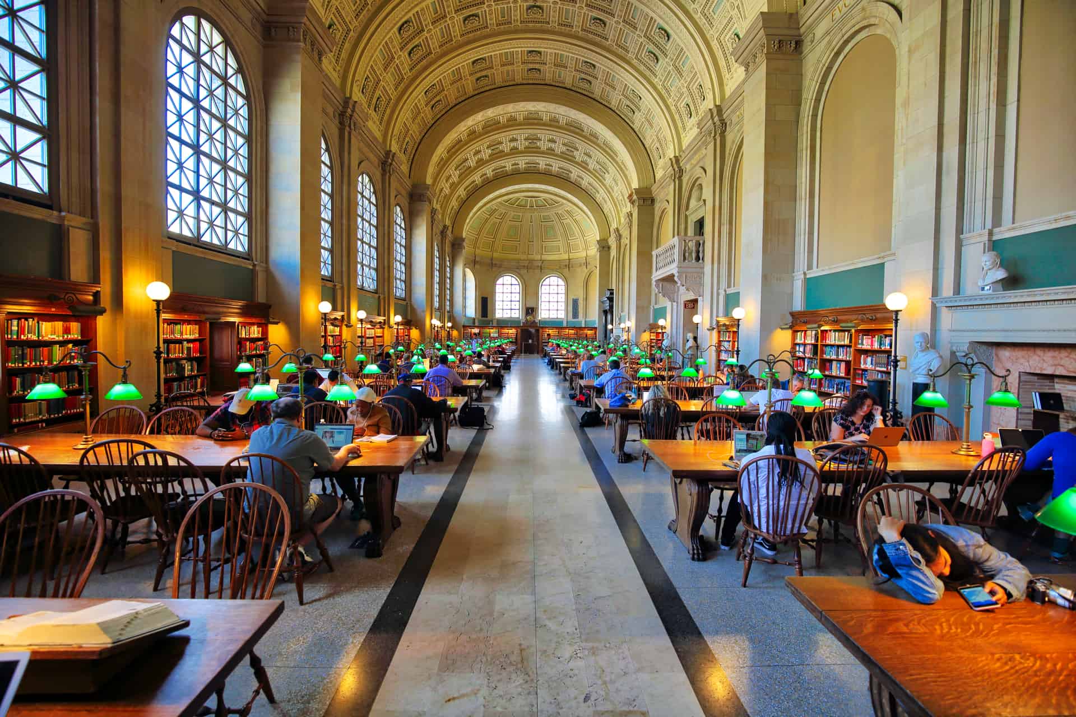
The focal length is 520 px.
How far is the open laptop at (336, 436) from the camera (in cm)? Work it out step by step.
Edges: (314, 430), (354, 430)
Real size ≈ 33.4 cm
Apparent size = 354 - 314 = 40 px
Distance from the camera = focal length * real size / apparent size = 520 * 33.4 / 40 = 434.2 cm
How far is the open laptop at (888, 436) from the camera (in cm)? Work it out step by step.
Edges: (869, 437), (902, 436)
Real size ≈ 30.4 cm
Apparent size = sqrt((902 - 869)^2 + (437 - 436)^2) = 33 px
Distance from the camera = focal length * real size / apparent size = 520 * 30.4 / 33 = 479.0 cm
